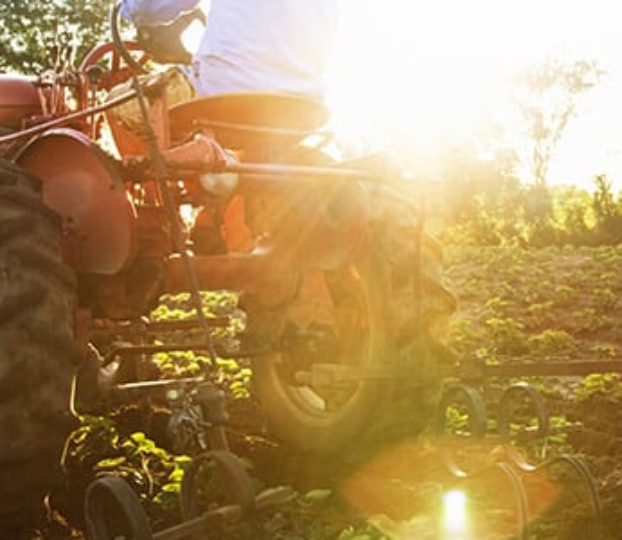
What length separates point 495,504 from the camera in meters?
3.71

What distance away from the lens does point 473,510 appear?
11.8ft

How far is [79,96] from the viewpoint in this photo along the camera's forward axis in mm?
4102

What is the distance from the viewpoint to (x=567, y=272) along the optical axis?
1460 cm

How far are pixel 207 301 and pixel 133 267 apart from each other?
22.5 feet

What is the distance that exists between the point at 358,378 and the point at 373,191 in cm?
75

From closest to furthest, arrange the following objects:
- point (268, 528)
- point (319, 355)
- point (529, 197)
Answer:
point (268, 528), point (319, 355), point (529, 197)

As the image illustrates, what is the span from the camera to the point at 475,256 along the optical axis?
19.8 metres

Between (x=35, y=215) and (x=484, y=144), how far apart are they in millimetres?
49392

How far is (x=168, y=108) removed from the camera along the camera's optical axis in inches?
123

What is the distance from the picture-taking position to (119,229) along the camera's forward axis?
3.04 m

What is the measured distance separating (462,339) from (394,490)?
4.24m

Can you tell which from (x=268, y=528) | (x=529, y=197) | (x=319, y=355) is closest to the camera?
(x=268, y=528)

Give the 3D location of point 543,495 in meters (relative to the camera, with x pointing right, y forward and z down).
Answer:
(0.93, 3.70, 0.91)

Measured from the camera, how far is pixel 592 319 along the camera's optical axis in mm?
9401

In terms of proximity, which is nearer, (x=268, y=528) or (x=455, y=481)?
(x=268, y=528)

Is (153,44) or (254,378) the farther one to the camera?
(254,378)

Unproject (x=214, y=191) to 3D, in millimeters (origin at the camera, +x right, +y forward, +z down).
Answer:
(-313, 2924, -253)

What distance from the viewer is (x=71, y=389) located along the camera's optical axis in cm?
281

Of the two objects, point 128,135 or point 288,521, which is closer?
point 288,521

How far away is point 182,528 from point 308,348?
1302 mm

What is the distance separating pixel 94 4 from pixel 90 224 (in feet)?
106

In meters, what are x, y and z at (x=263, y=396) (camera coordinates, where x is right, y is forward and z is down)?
(-0.22, 4.20, 0.59)
